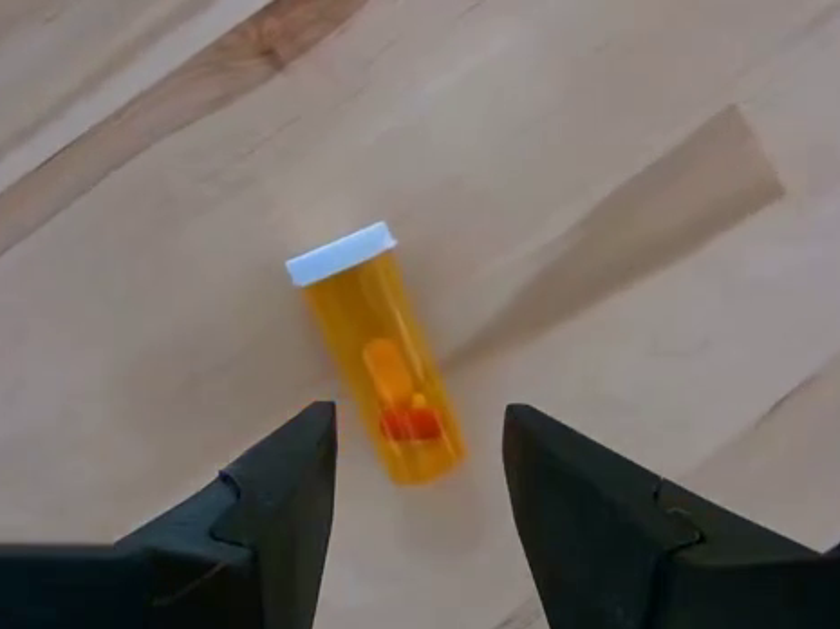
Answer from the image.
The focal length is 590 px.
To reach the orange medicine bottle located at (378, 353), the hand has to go left.
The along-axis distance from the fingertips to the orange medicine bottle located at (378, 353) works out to 4.4 centimetres.
